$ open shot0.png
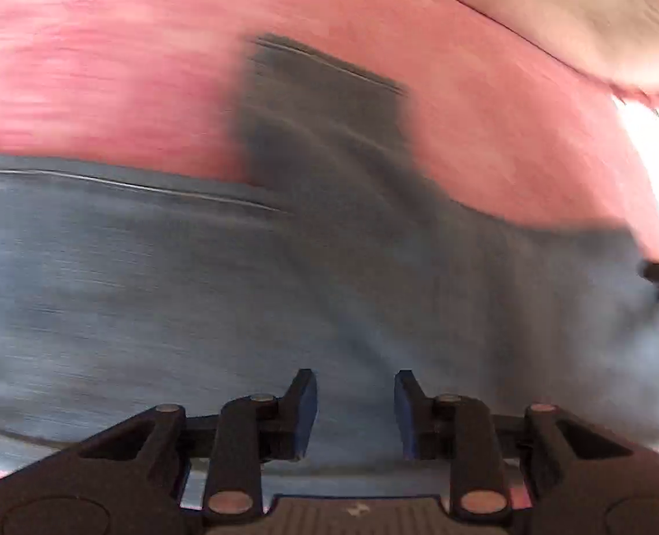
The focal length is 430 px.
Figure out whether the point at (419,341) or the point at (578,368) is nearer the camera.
point at (419,341)
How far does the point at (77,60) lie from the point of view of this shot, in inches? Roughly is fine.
10
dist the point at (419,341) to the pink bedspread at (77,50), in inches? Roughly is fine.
12
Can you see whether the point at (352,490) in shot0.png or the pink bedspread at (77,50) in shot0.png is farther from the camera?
pink bedspread at (77,50) in shot0.png
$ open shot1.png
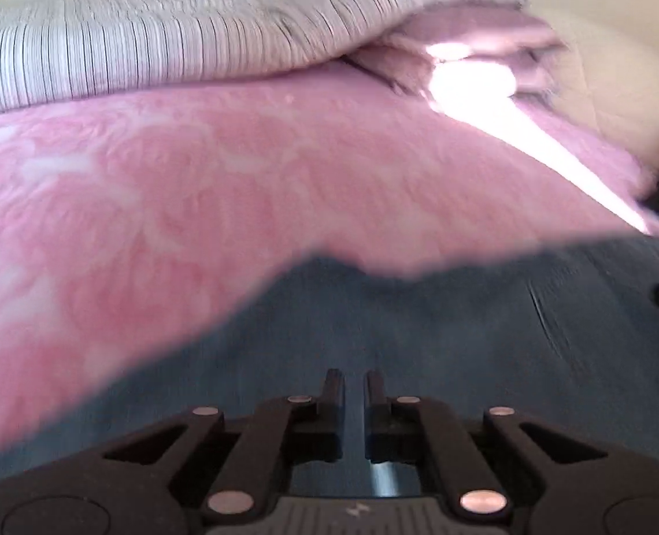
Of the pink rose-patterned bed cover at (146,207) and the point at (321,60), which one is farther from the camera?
point at (321,60)
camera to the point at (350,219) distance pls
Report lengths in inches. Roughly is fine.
13
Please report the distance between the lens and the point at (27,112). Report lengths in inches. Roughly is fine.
16
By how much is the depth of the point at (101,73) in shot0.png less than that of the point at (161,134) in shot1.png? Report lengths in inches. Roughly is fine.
6
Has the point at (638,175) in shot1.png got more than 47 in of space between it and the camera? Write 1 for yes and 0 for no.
0
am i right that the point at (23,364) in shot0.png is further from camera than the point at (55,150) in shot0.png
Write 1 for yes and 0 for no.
0
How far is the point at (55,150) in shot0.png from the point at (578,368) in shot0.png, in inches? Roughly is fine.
15
